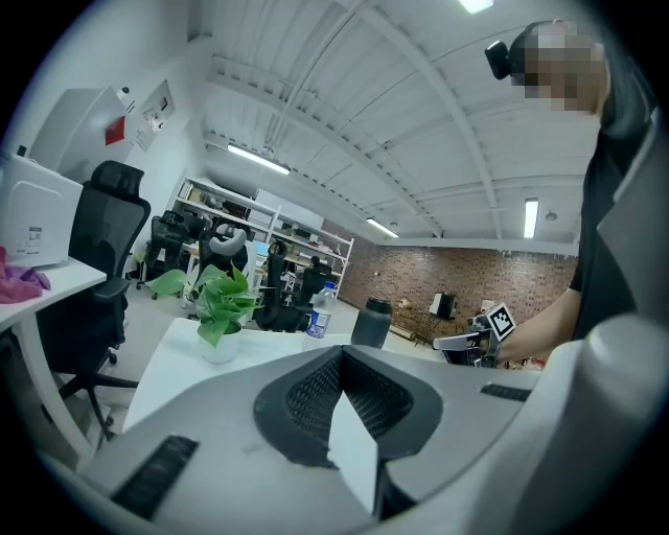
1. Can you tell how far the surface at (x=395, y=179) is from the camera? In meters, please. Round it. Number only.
2.6
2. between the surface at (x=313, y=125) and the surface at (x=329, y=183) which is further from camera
surface at (x=329, y=183)
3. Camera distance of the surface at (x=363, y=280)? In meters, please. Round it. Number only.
5.2
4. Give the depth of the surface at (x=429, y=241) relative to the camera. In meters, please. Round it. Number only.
4.0
